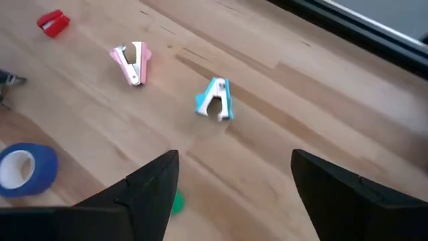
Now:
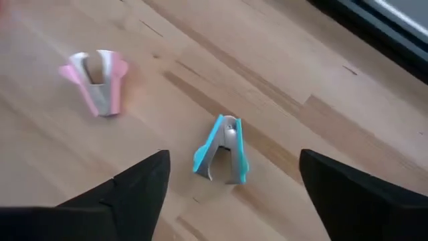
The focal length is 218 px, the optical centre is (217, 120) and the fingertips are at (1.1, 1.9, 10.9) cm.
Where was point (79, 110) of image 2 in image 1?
[118, 83]
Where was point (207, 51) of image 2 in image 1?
[204, 40]
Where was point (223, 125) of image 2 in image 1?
[215, 83]
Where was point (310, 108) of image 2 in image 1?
[279, 71]
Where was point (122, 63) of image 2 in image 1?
[147, 50]
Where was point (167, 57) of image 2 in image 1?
[177, 46]
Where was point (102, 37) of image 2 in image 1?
[134, 36]
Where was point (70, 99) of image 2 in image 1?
[111, 77]
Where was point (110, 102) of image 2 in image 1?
[140, 75]
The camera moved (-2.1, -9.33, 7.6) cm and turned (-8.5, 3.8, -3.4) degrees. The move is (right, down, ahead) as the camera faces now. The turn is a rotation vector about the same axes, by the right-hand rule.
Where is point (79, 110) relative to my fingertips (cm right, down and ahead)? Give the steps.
Match in image 1: (118, 83)
Lens distortion: small
With the camera's turn undone = (118, 83) rotated by (8.5, -3.8, 3.4) degrees = (99, 40)
Disparity in y = 40 - 110 = -70 px
Pixels from centre = 40 - 120 = -80 px
Depth = (focal length * move down - pixels from centre * move ahead) / disparity = (218 * (-9.33) - (-80) * 7.6) / (-70) = (-2033.94 - (-608)) / (-70) = -1425.94 / (-70) = 20.4 cm
Right of the camera ~ -13.1 cm
Down from the camera ~ -1.0 cm
Offset = (right, down, depth) - fingertips = (-13.1, -1.0, 20.4) - (1.1, 1.9, 10.9) = (-14.2, -2.9, 9.5) cm
Between the fingers? no
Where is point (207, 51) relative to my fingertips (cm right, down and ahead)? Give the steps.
Match in image 1: (204, 40)
Lens distortion: small
With the camera's turn undone = (204, 40) rotated by (8.5, -3.8, 3.4) degrees = (194, -1)
Disparity in y = -1 - 51 = -52 px
Pixels from centre = -1 - 120 = -121 px
Depth = (focal length * move down - pixels from centre * move ahead) / disparity = (218 * (-9.33) - (-121) * 7.6) / (-52) = (-2033.94 - (-919.6)) / (-52) = -1114.34 / (-52) = 21.4 cm
Right of the camera = (x - centre x) * depth / focal length = (207 - 217) * 21.4 / 218 = -1.0 cm
Down from the camera = (y - centre y) * depth / focal length = (51 - 120) * 21.4 / 218 = -6.8 cm
Offset = (right, down, depth) - fingertips = (-1.0, -6.8, 21.4) - (1.1, 1.9, 10.9) = (-2.1, -8.7, 10.5) cm
Between the fingers? no
